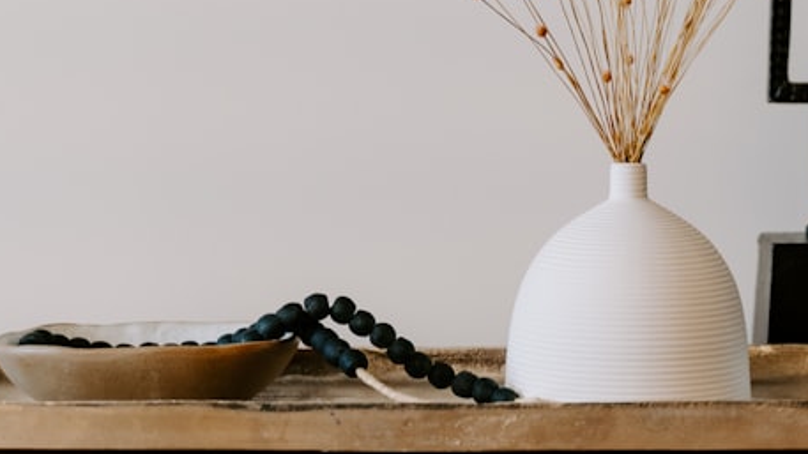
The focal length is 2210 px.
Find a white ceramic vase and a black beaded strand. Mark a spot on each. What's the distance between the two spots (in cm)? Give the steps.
White ceramic vase: at (628, 310), depth ≈ 120.8 cm
Black beaded strand: at (333, 347), depth ≈ 128.5 cm
Gap across the image ≈ 17.1 cm
Depth gap = 128.5 - 120.8 = 7.7 cm
Distance = √(gap across the image² + depth gap²) = √(17.1² + 7.7²) = 18.8 cm
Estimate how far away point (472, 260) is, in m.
1.514
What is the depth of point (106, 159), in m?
1.506
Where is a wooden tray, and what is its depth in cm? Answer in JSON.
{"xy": [434, 424], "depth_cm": 116.4}
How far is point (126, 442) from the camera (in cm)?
116.9
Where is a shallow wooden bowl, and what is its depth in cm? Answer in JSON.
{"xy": [144, 364], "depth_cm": 121.7}
